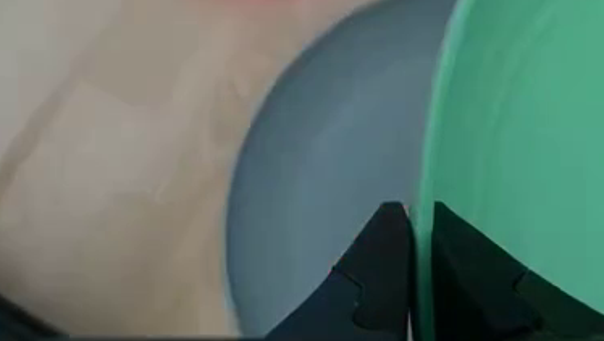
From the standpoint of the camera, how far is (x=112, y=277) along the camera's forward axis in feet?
0.949

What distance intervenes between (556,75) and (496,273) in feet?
0.259

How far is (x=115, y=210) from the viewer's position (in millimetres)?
289

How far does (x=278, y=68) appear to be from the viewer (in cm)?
28.2

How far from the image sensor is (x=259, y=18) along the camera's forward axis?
28.2 cm

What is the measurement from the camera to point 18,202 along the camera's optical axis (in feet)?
0.966

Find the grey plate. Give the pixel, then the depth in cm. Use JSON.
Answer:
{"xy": [331, 193], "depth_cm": 26.8}

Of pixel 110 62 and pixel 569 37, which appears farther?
pixel 110 62

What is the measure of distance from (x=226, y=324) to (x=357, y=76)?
0.478ft

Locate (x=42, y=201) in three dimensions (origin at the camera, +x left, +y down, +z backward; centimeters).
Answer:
(13.6, 1.6, -29.3)

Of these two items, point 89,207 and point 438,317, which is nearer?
point 438,317

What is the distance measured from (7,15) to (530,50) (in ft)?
0.924

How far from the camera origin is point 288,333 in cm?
5.9

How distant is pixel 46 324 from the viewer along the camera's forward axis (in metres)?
0.289

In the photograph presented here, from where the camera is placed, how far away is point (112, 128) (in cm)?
29.0

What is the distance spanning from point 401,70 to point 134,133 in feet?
0.477

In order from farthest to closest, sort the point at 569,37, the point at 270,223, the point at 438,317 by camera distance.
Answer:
the point at 270,223
the point at 569,37
the point at 438,317

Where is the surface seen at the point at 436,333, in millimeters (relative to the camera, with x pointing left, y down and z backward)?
(-21, 26, -82)
